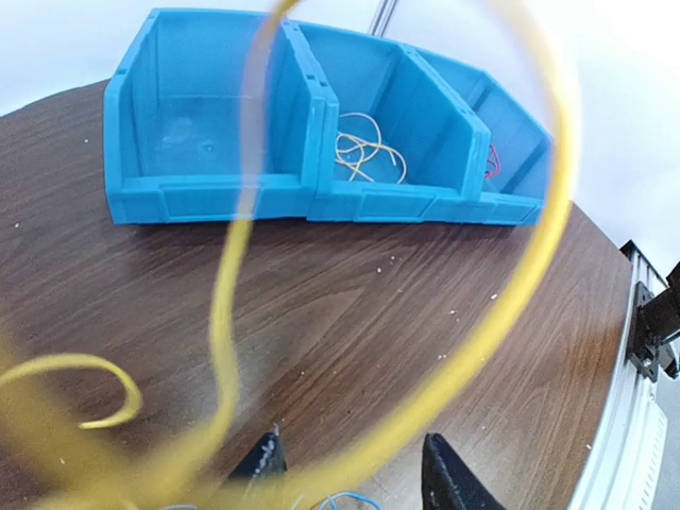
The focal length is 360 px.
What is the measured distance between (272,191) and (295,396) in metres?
0.143

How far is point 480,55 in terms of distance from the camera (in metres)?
0.597

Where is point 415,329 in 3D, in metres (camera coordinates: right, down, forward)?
(0.054, 0.052, 0.284)

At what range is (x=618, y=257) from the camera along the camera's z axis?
49.9cm

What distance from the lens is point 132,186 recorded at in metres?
0.207

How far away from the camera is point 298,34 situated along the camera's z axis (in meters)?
0.306

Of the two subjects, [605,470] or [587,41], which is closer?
[605,470]

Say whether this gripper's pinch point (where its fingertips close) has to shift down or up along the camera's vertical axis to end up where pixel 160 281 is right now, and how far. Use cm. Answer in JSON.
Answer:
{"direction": "up", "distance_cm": 4.2}

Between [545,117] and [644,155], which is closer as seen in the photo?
[644,155]

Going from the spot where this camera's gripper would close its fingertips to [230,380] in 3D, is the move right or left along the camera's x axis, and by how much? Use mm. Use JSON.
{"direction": "left", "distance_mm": 78}

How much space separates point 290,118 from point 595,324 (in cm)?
41.5

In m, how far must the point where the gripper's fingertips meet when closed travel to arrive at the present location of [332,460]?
0.132

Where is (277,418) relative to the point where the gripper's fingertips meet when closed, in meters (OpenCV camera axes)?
(-0.046, 0.044, 0.117)

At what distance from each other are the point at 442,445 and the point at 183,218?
232mm

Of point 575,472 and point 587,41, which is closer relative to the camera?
point 575,472

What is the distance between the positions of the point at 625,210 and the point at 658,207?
69 millimetres

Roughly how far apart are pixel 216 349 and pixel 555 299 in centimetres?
36.0

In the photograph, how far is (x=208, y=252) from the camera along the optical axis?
0.266 m

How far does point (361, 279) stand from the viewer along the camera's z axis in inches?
11.68

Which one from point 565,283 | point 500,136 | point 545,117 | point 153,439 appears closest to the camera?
point 153,439

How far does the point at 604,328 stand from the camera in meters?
0.369

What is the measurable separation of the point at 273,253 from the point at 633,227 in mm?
659

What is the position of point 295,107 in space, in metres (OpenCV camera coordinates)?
(-0.042, -0.125, 0.263)

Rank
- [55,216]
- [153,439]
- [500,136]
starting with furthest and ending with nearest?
[500,136] > [55,216] > [153,439]

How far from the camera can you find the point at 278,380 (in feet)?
0.739

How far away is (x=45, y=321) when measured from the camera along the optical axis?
0.187 metres

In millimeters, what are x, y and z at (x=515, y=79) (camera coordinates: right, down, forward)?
(322, -359, 574)
